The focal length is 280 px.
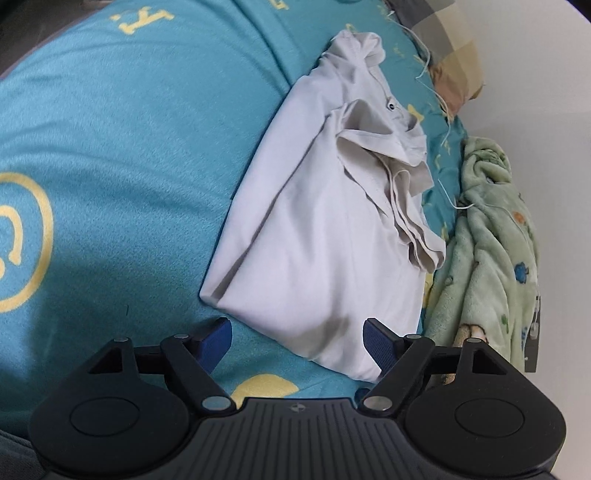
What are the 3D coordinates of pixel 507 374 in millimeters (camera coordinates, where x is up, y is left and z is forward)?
(-35, -64, 61)

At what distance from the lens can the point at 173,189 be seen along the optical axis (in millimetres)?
155

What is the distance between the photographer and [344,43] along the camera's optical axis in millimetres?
279

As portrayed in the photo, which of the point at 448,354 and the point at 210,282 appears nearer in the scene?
the point at 448,354

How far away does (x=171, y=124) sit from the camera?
15.6 centimetres

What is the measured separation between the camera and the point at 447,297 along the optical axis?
0.458 m

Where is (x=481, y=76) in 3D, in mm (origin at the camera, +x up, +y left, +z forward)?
(752, -756, 759)

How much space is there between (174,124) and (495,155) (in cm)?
102.6

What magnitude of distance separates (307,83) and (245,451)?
11.09 inches

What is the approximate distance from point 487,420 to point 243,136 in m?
0.220

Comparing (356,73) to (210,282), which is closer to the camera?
(210,282)

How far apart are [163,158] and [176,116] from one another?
0.111ft

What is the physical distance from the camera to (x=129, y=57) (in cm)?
12.8

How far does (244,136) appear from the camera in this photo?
0.198m

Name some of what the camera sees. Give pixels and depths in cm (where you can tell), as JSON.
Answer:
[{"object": "pillow", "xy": [454, 66], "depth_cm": 70.5}, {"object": "teal bedsheet", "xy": [129, 147], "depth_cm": 13.6}, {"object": "green fleece blanket", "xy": [487, 251], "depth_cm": 50.1}, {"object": "pale grey-white garment", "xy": [317, 236]}]

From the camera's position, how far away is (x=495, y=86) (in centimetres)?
82.1

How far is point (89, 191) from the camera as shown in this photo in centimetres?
11.9

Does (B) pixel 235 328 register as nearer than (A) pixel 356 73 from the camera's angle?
Yes
